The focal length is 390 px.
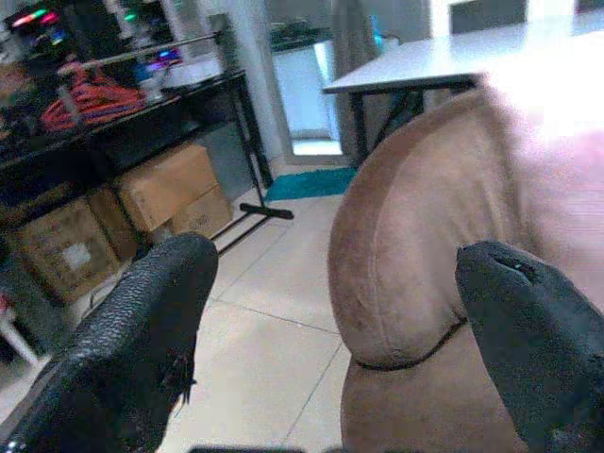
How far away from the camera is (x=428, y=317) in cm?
59.9

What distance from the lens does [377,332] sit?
569 millimetres

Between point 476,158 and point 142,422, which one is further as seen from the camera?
point 476,158

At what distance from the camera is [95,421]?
6.0 cm

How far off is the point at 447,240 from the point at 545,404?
0.57 meters

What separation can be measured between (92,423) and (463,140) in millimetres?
672

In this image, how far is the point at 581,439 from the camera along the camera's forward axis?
0.199 feet

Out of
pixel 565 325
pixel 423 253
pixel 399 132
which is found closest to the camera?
pixel 565 325

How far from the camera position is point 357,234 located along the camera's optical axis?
0.57 m

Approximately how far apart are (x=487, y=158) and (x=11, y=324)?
157.4 cm

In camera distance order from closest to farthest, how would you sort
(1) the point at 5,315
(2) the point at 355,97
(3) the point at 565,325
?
(3) the point at 565,325 < (2) the point at 355,97 < (1) the point at 5,315

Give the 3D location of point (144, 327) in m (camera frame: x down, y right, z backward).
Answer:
(0.017, -0.027, -0.064)

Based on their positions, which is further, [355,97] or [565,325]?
[355,97]

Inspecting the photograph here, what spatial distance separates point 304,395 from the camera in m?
1.05

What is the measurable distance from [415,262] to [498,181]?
0.685 feet

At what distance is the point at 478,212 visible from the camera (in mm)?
630

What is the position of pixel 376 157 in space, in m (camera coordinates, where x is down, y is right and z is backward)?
(-0.118, 0.117, -0.656)

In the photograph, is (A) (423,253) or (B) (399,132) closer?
(A) (423,253)

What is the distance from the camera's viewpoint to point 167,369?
0.07 m

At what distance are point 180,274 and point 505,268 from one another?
0.216ft

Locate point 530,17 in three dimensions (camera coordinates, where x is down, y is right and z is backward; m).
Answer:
(-0.675, 0.719, -1.235)

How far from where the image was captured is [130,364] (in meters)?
0.06

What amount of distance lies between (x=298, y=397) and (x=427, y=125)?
2.573 feet
